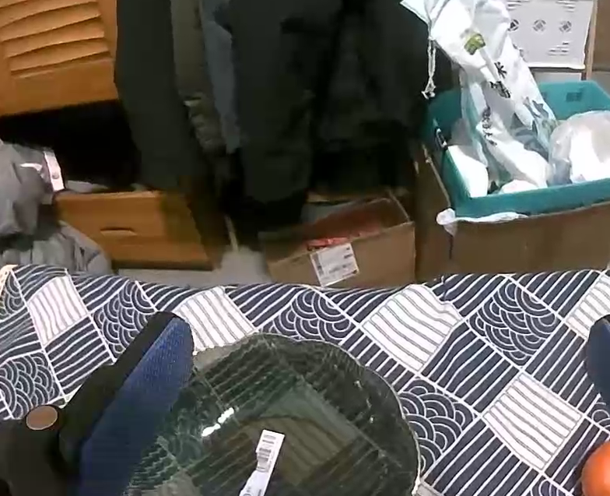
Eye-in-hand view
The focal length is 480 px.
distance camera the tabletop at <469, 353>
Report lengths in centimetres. Estimated at 40.7 cm.
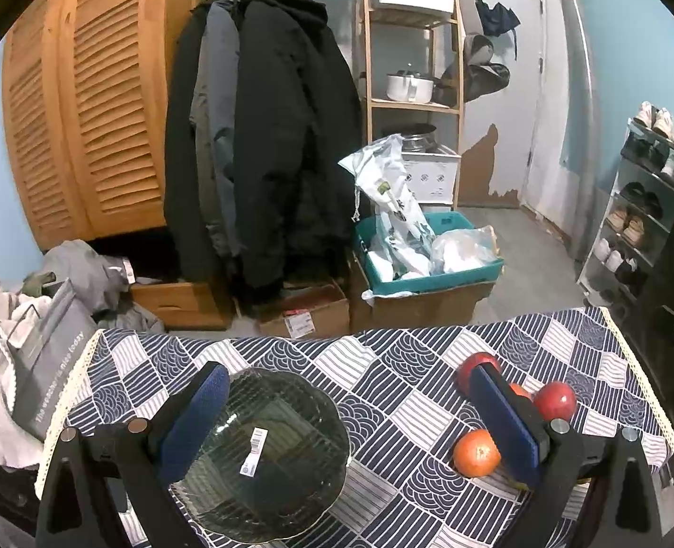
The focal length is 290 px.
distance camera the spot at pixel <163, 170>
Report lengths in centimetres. Estimated at 60.7 cm.
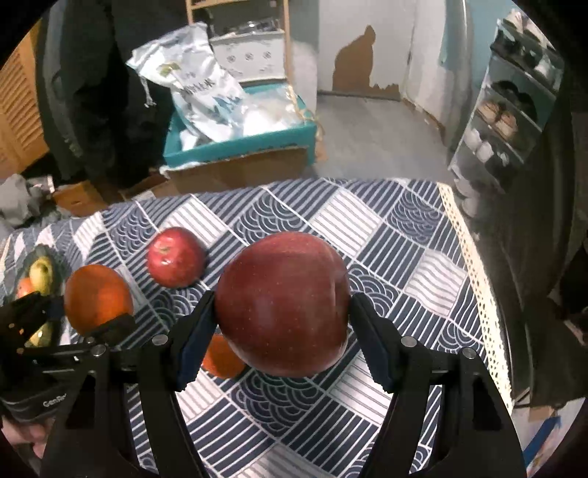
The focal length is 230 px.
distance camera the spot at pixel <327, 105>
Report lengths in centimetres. Estimated at 128.1 cm.
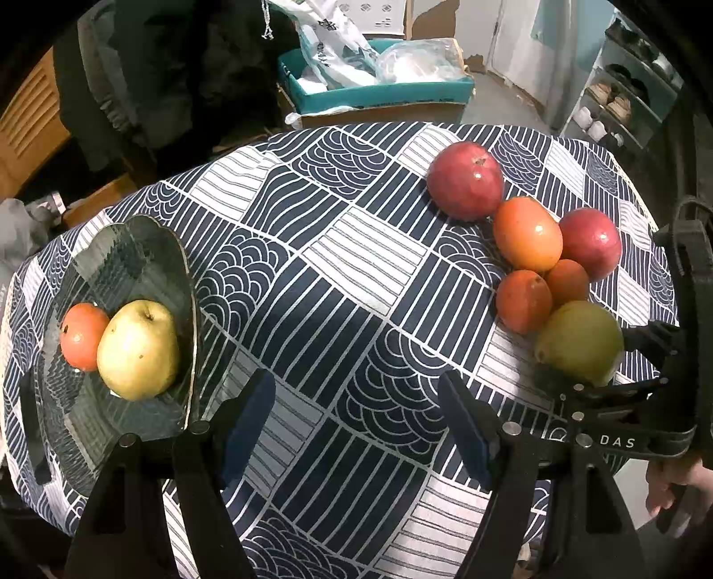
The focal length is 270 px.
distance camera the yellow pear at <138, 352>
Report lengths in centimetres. Estimated at 12.2 cm.
